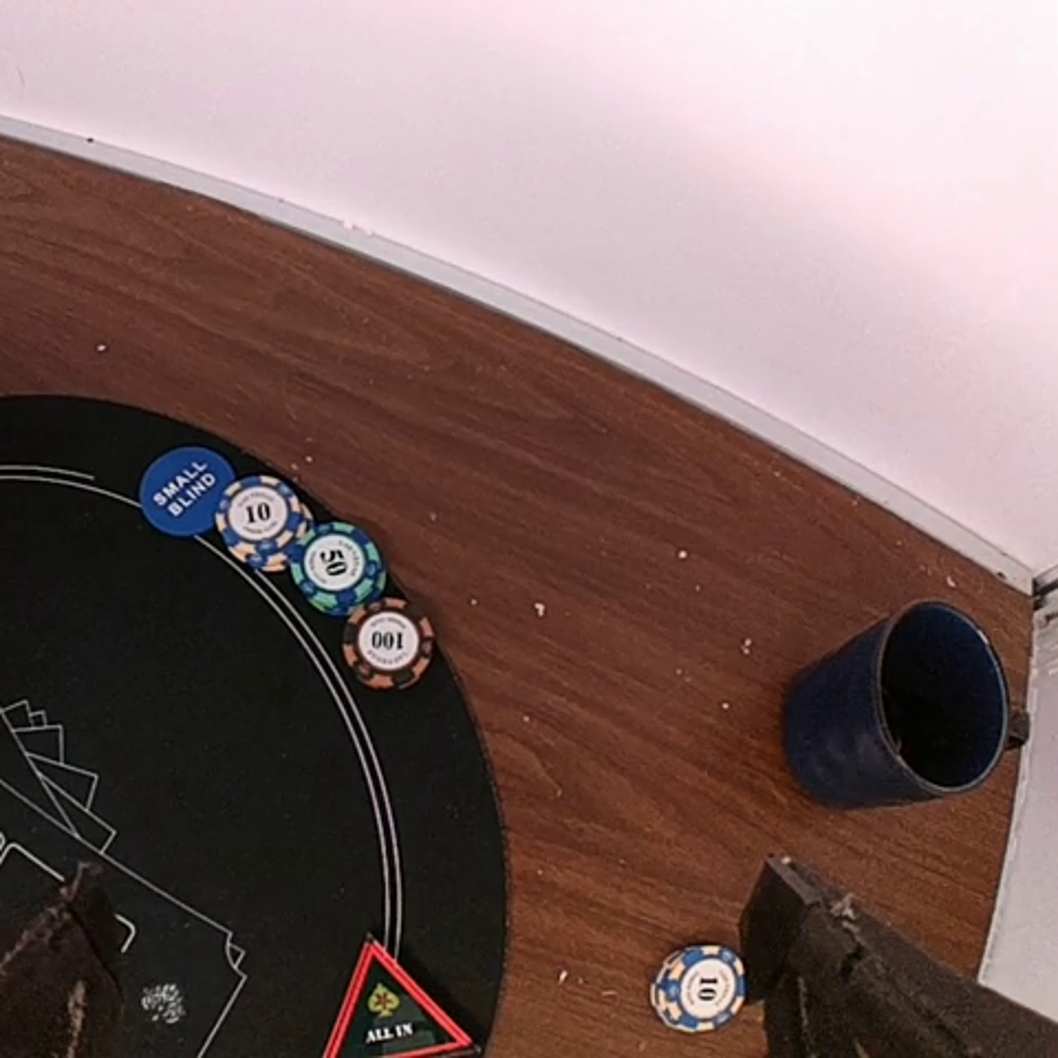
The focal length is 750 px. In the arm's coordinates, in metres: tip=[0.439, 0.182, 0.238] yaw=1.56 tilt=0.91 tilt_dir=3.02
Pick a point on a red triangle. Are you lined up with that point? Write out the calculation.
Red triangle: at (375, 957)
Spot straight below the gripper: (372, 902)
Offset right in the image ≈ 0.001 m
Offset up in the image ≈ -0.024 m
Image right, in the arm's axes = (cos(yaw), sin(yaw)) = (cos(1.56), sin(1.56)) = (0.011, 1.000)
Image up, in the arm's axes = (-sin(yaw), cos(yaw)) = (-1.000, 0.011)
Move = offset right · image right + offset up · image up = 0.001 · (0.011, 1.000) + (-0.024) · (-1.000, 0.011) = (0.024, 0.001) m
Target = tip + move = (0.439, 0.182) + (0.024, 0.001) = (0.463, 0.183) m
Distance to move = √(0.024² + 0.001²) = 0.024 m
Lined up (within 0.02 m)? 0.024 ≥ 0.02, so no
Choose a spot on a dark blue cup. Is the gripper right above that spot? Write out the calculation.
Dark blue cup: at (869, 693)
Spot straight below the gripper: (372, 902)
Offset right in the image ≈ 0.199 m
Offset up in the image ≈ 0.066 m
Image right, in the arm's axes = (cos(yaw), sin(yaw)) = (cos(1.56), sin(1.56)) = (0.011, 1.000)
Image up, in the arm's axes = (-sin(yaw), cos(yaw)) = (-1.000, 0.011)
Move = offset right · image right + offset up · image up = 0.199 · (0.011, 1.000) + 0.066 · (-1.000, 0.011) = (-0.064, 0.200) m
Target = tip + move = (0.439, 0.182) + (-0.064, 0.200) = (0.375, 0.382) m
Distance to move = √((-0.064)² + 0.200²) = 0.210 m
Lined up (within 0.02 m)? 0.210 ≥ 0.02, so no
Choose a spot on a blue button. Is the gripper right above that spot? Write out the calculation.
Blue button: at (184, 486)
Spot straight below the gripper: (372, 902)
Offset right in the image ≈ -0.095 m
Offset up in the image ≈ 0.190 m
Image right, in the arm's axes = (cos(yaw), sin(yaw)) = (cos(1.56), sin(1.56)) = (0.011, 1.000)
Image up, in the arm's axes = (-sin(yaw), cos(yaw)) = (-1.000, 0.011)
Move = offset right · image right + offset up · image up = -0.095 · (0.011, 1.000) + 0.190 · (-1.000, 0.011) = (-0.191, -0.093) m
Target = tip + move = (0.439, 0.182) + (-0.191, -0.093) = (0.248, 0.089) m
Distance to move = √((-0.191)² + (-0.093)²) = 0.212 m
Lined up (within 0.02 m)? 0.212 ≥ 0.02, so no
